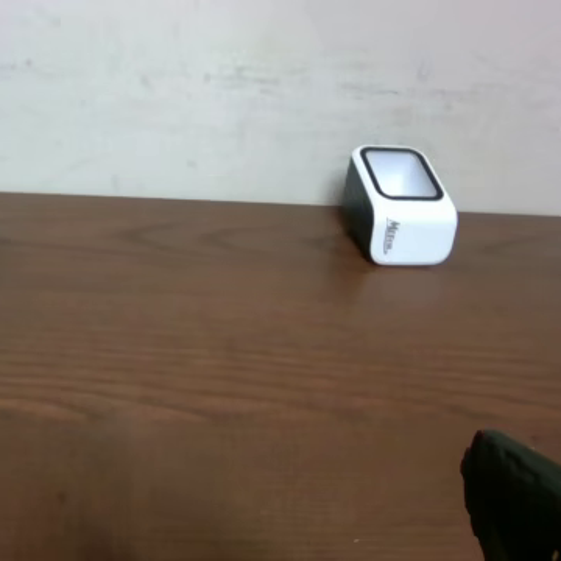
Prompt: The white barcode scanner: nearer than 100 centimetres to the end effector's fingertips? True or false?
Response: True.

